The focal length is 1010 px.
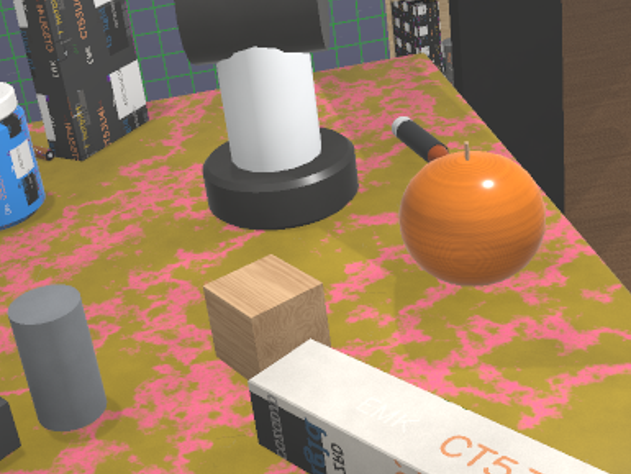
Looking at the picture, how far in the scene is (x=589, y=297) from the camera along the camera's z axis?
578mm

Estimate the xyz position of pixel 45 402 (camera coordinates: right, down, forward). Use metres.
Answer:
(-0.139, 0.086, 0.508)

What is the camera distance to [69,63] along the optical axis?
31.77 inches

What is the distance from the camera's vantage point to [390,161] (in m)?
0.765

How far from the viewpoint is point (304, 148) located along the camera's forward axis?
68.9 centimetres

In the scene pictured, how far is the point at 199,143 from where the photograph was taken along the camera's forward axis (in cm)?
84.3

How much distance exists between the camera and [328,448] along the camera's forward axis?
0.450m

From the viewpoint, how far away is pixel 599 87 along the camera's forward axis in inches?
101.48

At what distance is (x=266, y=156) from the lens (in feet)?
2.241

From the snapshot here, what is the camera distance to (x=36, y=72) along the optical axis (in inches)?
32.15
